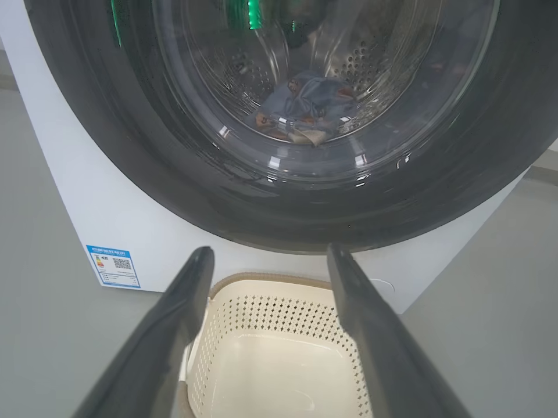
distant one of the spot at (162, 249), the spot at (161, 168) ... spot at (162, 249)
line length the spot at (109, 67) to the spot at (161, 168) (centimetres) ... 10.4
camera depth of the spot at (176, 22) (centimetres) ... 25.7
